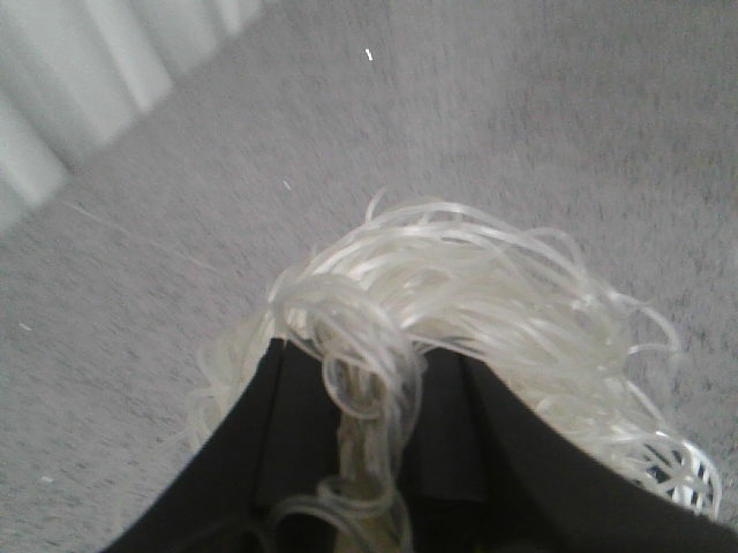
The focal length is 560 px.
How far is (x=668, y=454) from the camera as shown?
277 millimetres

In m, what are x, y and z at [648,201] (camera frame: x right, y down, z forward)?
(0.195, -0.035, 0.399)

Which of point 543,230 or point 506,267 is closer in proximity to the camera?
point 506,267

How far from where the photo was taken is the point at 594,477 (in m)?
0.071

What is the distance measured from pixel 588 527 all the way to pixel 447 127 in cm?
44.6

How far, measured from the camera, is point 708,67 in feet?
1.575

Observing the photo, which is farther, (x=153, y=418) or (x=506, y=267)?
(x=153, y=418)

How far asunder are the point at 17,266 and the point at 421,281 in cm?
44.4

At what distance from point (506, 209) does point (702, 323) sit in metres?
0.144

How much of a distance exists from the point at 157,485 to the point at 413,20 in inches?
19.67

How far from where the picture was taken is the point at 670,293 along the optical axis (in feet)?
1.155

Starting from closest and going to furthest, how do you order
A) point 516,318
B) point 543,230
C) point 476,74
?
point 516,318 → point 543,230 → point 476,74

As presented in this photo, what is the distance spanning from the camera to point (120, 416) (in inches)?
14.11

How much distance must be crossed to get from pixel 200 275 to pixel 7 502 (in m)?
0.179

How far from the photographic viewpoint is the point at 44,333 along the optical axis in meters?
0.411

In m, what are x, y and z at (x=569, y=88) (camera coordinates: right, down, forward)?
(0.171, -0.140, 0.490)

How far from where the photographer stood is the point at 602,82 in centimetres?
48.9

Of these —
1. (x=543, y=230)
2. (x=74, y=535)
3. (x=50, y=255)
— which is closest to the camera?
(x=74, y=535)

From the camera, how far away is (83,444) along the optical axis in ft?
1.149

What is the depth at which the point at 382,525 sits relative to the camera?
0.286 ft

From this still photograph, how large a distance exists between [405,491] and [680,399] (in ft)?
0.924

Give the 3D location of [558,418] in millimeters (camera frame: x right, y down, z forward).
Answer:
(49, 43, 146)

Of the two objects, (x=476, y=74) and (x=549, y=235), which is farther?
(x=476, y=74)
